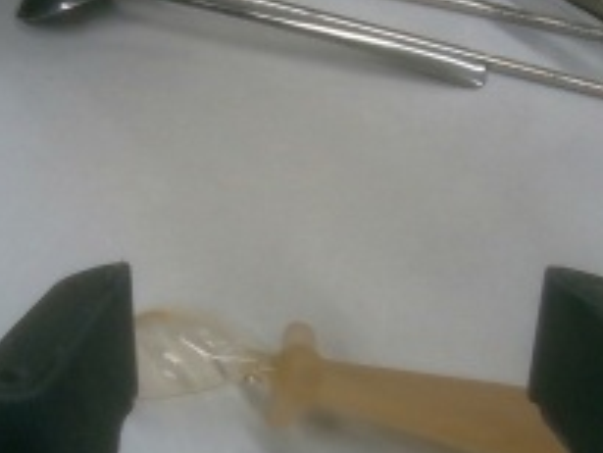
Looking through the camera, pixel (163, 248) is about 19.0 centimetres away.
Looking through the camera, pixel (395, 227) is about 19.0 centimetres away.
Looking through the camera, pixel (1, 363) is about 6.9 centimetres away.
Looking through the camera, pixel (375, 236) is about 18.9 centimetres away.
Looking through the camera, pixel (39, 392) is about 6.4 centimetres away.
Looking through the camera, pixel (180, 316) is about 17.6 centimetres away.
